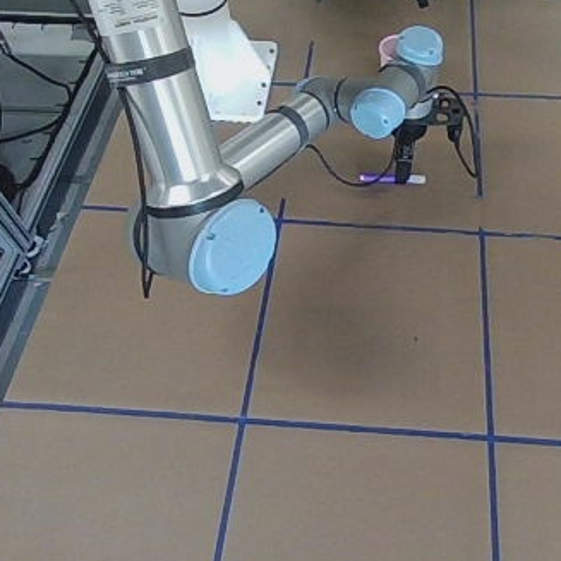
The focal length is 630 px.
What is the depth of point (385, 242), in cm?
122.6
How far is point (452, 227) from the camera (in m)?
1.250
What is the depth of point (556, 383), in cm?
106.1
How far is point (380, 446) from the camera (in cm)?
100.1
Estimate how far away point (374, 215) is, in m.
1.267
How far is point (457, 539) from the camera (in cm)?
92.4
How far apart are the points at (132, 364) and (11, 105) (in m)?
1.867
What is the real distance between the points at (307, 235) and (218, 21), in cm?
49.0
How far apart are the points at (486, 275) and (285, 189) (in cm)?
44.1
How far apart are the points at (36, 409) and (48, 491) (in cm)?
14.0
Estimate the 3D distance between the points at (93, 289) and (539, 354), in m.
0.809
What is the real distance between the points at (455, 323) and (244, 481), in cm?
44.0
